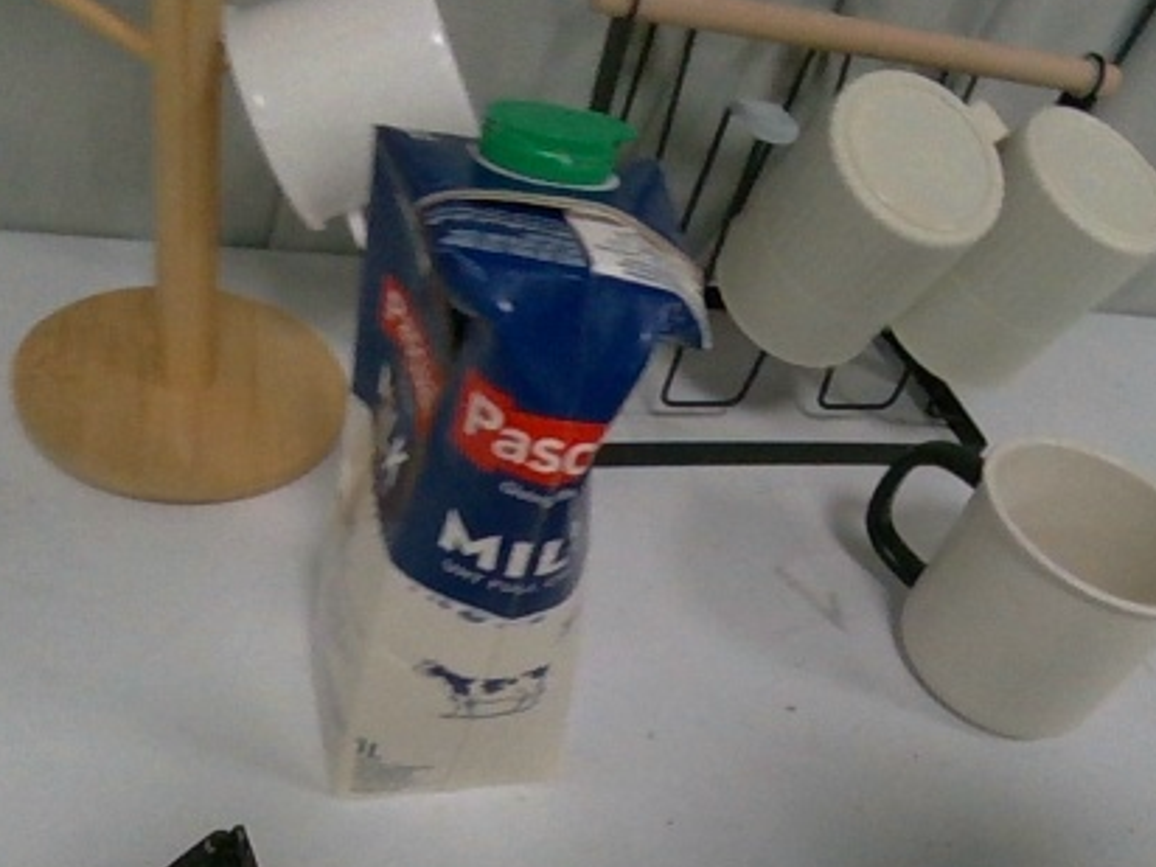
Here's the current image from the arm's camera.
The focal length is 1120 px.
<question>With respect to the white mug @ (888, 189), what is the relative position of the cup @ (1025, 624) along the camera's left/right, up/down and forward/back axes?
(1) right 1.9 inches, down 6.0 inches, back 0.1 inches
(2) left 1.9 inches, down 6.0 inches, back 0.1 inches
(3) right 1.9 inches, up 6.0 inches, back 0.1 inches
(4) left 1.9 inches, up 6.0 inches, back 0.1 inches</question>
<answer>1</answer>
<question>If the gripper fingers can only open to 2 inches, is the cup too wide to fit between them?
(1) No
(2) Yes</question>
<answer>2</answer>
